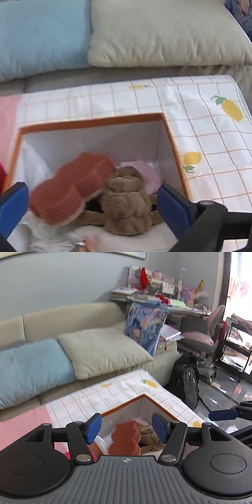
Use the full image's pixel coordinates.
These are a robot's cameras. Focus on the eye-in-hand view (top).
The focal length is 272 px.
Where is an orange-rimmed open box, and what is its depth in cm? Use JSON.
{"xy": [174, 149], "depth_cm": 32.6}
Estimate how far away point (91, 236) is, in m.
0.301
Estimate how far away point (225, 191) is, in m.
0.389
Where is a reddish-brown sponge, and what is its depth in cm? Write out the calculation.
Location: (72, 187)
Endpoints: (36, 217), (111, 159)
Apparent span = sqrt((111 - 36)^2 + (217 - 159)^2) = 95 px
Actual span: about 12.1 cm
Depth = focal length * actual span / apparent span = 272 * 12.1 / 95 = 34.6 cm
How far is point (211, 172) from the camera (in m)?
0.421
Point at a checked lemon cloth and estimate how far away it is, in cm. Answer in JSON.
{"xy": [225, 133], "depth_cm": 48.6}
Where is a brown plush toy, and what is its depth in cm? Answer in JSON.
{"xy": [127, 202], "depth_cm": 29.8}
